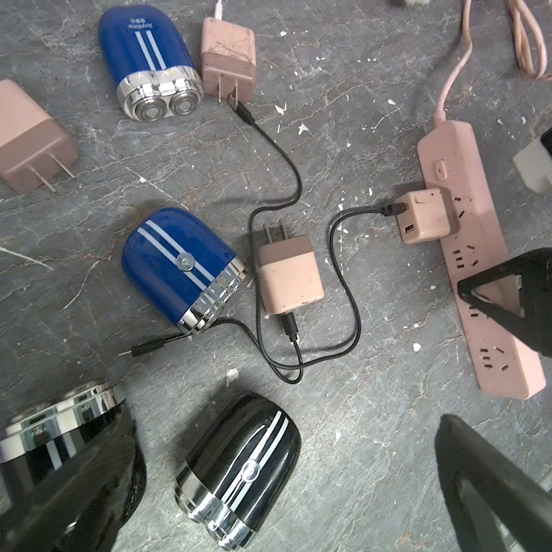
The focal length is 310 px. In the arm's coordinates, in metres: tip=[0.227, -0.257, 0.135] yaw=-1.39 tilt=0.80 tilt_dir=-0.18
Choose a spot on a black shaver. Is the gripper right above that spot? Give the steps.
Black shaver: at (232, 478)
Where the gripper would land: (222, 393)
Error right in the image ≈ 0.002 m
Error up in the image ≈ -0.038 m
Image right, in the arm's axes = (cos(yaw), sin(yaw)) = (cos(-1.39), sin(-1.39)) = (0.180, -0.984)
Image up, in the arm's axes = (-sin(yaw), cos(yaw)) = (0.984, 0.180)
Move = error right × image right + error up × image up = 0.002 × (0.180, -0.984) + (-0.038) × (0.984, 0.180) = (-0.037, -0.009) m
Goal = tip + move = (0.227, -0.257) + (-0.037, -0.009) = (0.190, -0.266) m
Distance to move = √((-0.037)² + (-0.009)²) = 0.038 m
Lined up (within 0.02 m)? 0.038 ≥ 0.02, so no
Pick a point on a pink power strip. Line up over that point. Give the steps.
Pink power strip: at (475, 250)
Where the gripper would land: (222, 393)
Error right in the image ≈ 0.205 m
Error up in the image ≈ 0.103 m
Image right, in the arm's axes = (cos(yaw), sin(yaw)) = (cos(-1.39), sin(-1.39)) = (0.180, -0.984)
Image up, in the arm's axes = (-sin(yaw), cos(yaw)) = (0.984, 0.180)
Move = error right × image right + error up × image up = 0.205 × (0.180, -0.984) + 0.103 × (0.984, 0.180) = (0.138, -0.183) m
Goal = tip + move = (0.227, -0.257) + (0.138, -0.183) = (0.365, -0.440) m
Distance to move = √(0.138² + (-0.183)²) = 0.229 m
Lined up before the move (within 0.02 m)? 0.229 ≥ 0.02, so no
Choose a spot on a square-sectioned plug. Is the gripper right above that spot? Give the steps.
Square-sectioned plug: at (429, 221)
Where the gripper would land: (222, 393)
Error right in the image ≈ 0.166 m
Error up in the image ≈ 0.125 m
Image right, in the arm's axes = (cos(yaw), sin(yaw)) = (cos(-1.39), sin(-1.39)) = (0.180, -0.984)
Image up, in the arm's axes = (-sin(yaw), cos(yaw)) = (0.984, 0.180)
Move = error right × image right + error up × image up = 0.166 × (0.180, -0.984) + 0.125 × (0.984, 0.180) = (0.153, -0.141) m
Goal = tip + move = (0.227, -0.257) + (0.153, -0.141) = (0.380, -0.398) m
Distance to move = √(0.153² + (-0.141)²) = 0.208 m
Lined up (within 0.02 m)? 0.208 ≥ 0.02, so no
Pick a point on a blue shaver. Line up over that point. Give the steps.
Blue shaver: at (159, 89)
Where the gripper would land: (222, 393)
Error right in the image ≈ -0.055 m
Error up in the image ≈ 0.180 m
Image right, in the arm's axes = (cos(yaw), sin(yaw)) = (cos(-1.39), sin(-1.39)) = (0.180, -0.984)
Image up, in the arm's axes = (-sin(yaw), cos(yaw)) = (0.984, 0.180)
Move = error right × image right + error up × image up = -0.055 × (0.180, -0.984) + 0.180 × (0.984, 0.180) = (0.167, 0.087) m
Goal = tip + move = (0.227, -0.257) + (0.167, 0.087) = (0.394, -0.170) m
Distance to move = √(0.167² + 0.087²) = 0.188 m
Lined up before the move (within 0.02 m)? 0.188 ≥ 0.02, so no
